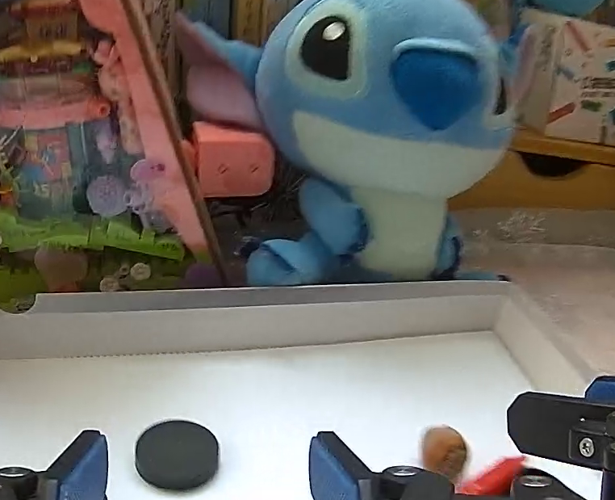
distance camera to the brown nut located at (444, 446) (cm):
24
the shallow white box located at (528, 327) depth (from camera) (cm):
31
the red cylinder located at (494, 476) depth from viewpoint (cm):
23
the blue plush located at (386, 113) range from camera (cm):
28
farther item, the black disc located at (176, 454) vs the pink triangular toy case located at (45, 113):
pink triangular toy case
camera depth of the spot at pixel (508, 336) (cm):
33
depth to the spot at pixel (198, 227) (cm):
29
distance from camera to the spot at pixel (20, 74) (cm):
25
